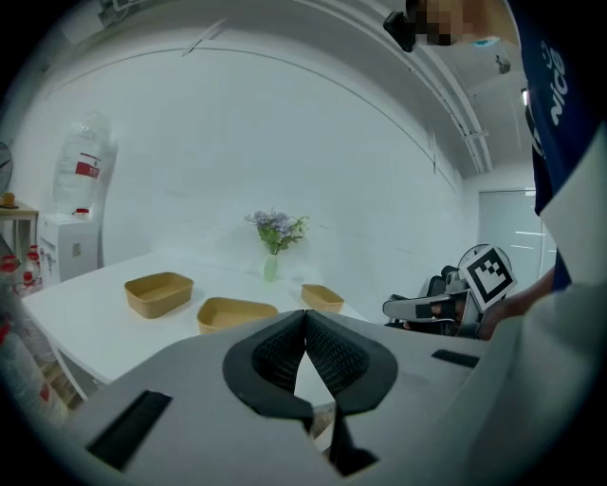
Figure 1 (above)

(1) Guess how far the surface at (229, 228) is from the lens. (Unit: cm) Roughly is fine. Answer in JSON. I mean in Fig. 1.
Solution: {"result_cm": 64}
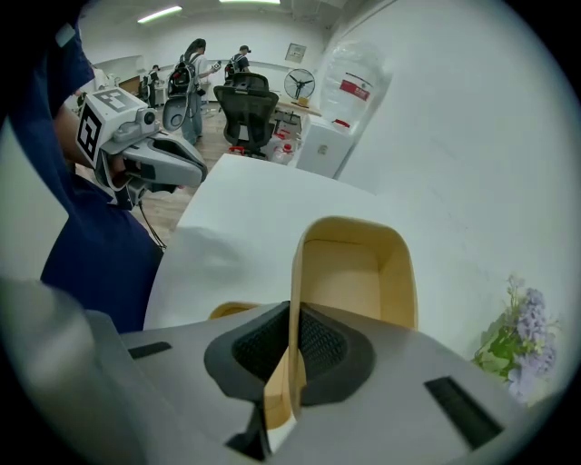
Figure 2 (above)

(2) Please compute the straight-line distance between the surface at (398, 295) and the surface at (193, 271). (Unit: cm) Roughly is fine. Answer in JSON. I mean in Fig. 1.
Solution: {"result_cm": 150}
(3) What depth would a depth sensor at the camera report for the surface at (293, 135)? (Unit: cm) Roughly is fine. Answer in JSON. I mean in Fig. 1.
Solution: {"result_cm": 69}
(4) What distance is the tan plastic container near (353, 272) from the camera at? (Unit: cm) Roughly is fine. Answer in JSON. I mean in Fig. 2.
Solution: {"result_cm": 14}
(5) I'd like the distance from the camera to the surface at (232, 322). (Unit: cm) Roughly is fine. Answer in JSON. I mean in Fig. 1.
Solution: {"result_cm": 29}
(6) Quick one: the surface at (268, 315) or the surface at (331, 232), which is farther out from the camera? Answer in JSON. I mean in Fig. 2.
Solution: {"result": "surface at (331, 232)"}
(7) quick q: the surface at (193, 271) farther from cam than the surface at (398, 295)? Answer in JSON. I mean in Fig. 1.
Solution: {"result": false}
